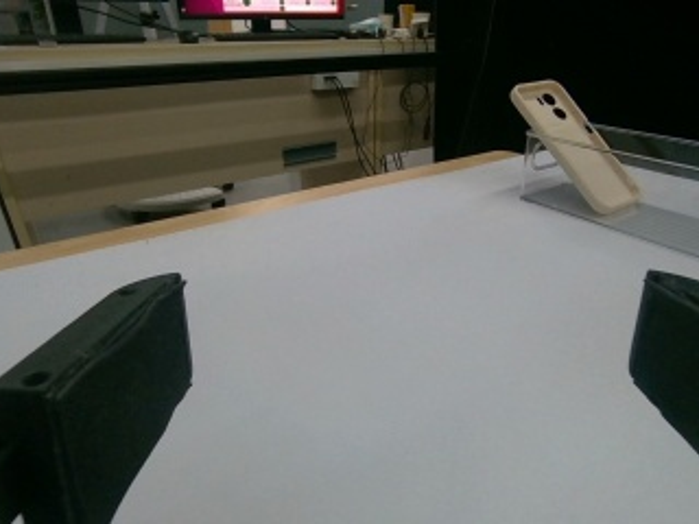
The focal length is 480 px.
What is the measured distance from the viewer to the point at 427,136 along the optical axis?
1.925m

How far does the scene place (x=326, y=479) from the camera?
20.2 centimetres

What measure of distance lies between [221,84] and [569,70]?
99.7 cm

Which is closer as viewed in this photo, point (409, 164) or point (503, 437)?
point (503, 437)

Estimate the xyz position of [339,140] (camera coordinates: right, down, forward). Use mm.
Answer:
(-34, -439, 1717)

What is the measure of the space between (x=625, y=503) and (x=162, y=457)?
0.649 feet

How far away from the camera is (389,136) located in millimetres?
1828

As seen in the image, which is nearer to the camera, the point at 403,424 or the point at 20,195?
the point at 403,424

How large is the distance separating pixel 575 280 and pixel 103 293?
1.145 ft

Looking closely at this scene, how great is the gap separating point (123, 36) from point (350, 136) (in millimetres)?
786

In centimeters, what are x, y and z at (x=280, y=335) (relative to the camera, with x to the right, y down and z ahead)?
(-4.3, 4.6, 29.8)

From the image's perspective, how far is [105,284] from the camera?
36.0 cm

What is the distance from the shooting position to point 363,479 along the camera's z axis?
201 mm

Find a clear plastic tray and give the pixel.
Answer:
[691, 234]

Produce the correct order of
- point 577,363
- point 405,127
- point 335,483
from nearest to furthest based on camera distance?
point 335,483
point 577,363
point 405,127

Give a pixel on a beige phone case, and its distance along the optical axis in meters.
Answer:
(575, 143), 0.461 meters

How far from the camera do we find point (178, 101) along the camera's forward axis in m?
1.370

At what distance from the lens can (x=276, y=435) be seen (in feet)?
0.736

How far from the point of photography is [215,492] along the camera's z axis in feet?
0.646
